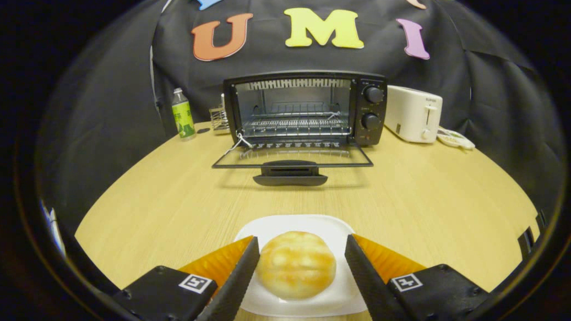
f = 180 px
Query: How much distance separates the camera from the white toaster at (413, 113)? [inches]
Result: 13.8
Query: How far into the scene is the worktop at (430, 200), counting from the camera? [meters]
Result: 0.202
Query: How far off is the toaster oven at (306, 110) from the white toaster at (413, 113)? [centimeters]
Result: 33.0
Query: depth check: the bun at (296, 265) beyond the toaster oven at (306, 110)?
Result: No
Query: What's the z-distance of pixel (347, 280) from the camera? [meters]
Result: 0.121
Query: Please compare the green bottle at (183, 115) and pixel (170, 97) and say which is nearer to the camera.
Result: green bottle at (183, 115)
